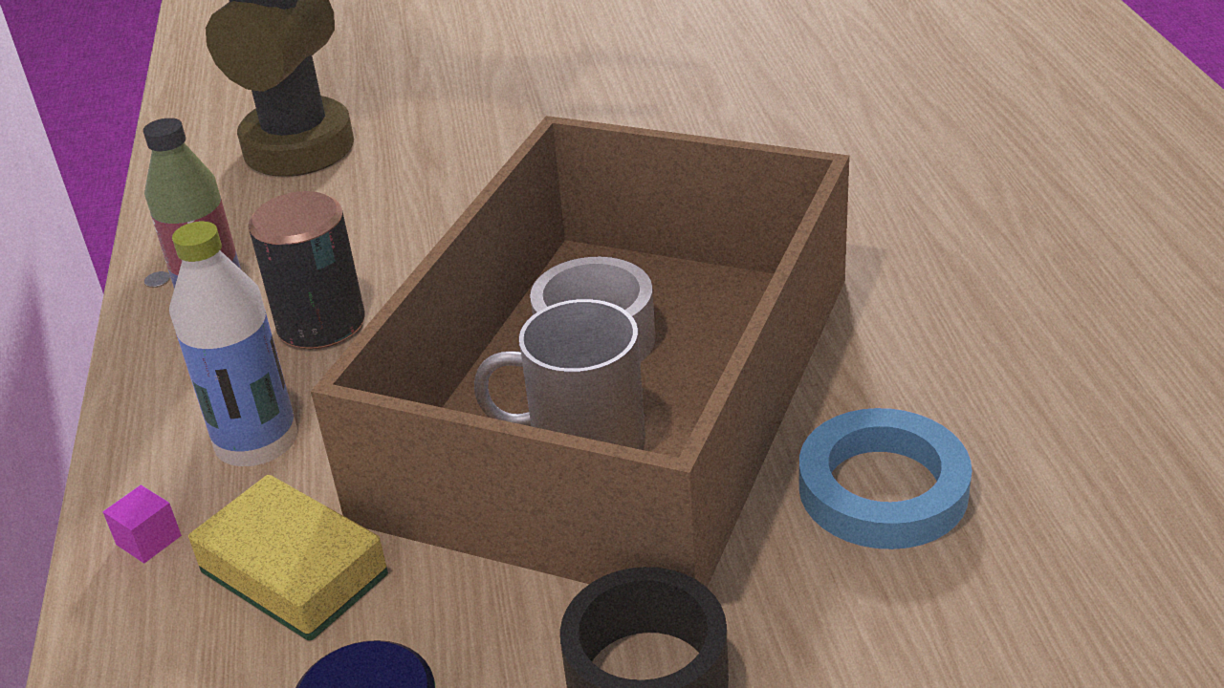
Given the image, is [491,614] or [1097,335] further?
[1097,335]

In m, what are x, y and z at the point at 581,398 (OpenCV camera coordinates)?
(-0.020, 0.037, 0.959)

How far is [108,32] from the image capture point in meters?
3.96

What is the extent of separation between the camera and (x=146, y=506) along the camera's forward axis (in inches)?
38.11

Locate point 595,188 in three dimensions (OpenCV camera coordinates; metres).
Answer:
(-0.014, -0.132, 1.202)

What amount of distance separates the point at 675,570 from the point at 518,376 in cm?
26.8

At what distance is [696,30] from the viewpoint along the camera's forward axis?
5.164 ft

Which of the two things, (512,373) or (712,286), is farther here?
(712,286)

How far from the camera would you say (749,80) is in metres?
1.47

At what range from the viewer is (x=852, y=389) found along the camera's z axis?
1.06 metres

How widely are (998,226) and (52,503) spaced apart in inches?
46.82

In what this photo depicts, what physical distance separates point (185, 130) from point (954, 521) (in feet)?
3.02

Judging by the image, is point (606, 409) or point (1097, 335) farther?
point (1097, 335)

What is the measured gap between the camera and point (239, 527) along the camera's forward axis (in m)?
0.94

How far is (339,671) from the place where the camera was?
2.749ft

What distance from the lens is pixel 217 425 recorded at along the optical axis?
3.356 feet

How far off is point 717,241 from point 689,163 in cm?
7.5
